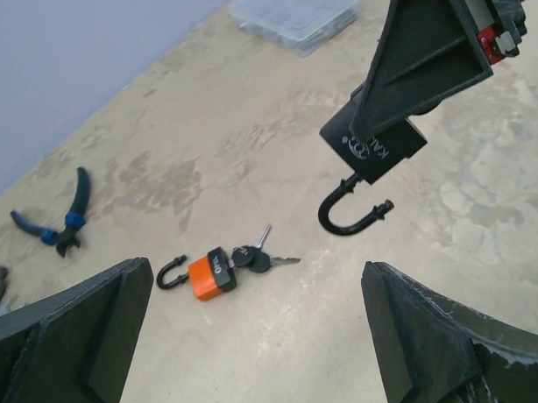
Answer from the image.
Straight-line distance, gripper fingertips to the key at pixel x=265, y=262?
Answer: roughly 24.5 centimetres
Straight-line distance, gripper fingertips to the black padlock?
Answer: roughly 14.0 centimetres
